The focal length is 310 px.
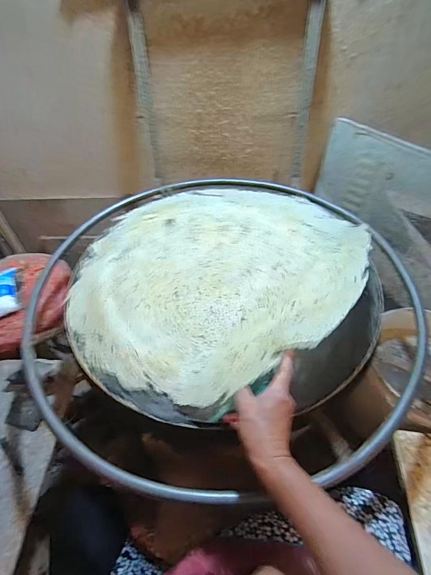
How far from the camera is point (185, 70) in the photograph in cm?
83.1

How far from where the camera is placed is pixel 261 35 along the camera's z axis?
772 mm

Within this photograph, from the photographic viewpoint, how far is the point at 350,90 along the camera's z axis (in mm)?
871

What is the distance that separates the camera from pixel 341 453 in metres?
0.446

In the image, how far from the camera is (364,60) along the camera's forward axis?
2.689 ft

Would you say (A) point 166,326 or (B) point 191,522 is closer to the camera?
(A) point 166,326

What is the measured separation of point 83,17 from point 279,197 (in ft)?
2.139

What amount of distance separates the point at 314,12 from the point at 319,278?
0.639 meters

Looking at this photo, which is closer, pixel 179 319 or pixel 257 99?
pixel 179 319

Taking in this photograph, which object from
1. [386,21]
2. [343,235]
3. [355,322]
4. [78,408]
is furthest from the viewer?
[78,408]

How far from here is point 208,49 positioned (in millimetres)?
791

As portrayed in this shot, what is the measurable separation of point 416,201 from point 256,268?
1.779ft

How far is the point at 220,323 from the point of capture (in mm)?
581

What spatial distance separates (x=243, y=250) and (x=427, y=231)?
0.551 m

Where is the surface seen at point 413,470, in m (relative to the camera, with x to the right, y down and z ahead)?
(0.362, 0.334, 0.566)

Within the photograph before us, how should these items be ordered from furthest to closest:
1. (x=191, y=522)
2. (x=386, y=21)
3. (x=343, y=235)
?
(x=191, y=522)
(x=386, y=21)
(x=343, y=235)

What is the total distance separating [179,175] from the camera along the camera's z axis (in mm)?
1061

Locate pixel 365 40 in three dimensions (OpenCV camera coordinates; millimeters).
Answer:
(380, -625, 785)

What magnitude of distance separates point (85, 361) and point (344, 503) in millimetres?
486

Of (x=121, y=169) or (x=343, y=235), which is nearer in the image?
(x=343, y=235)

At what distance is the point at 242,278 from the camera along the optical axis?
65.2 cm

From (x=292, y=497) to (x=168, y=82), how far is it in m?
0.972

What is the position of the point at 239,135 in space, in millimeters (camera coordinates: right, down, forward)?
(73, -473, 961)
